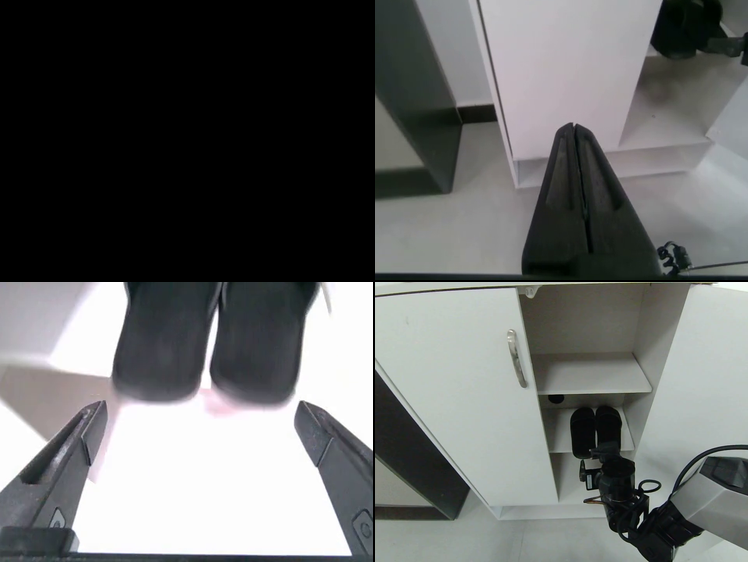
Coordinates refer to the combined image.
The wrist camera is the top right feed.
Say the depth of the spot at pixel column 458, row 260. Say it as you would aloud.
fifty-four centimetres
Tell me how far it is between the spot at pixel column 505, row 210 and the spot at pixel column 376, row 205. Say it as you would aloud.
thirty-two centimetres
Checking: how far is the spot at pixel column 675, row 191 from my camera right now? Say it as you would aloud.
sixty-six centimetres
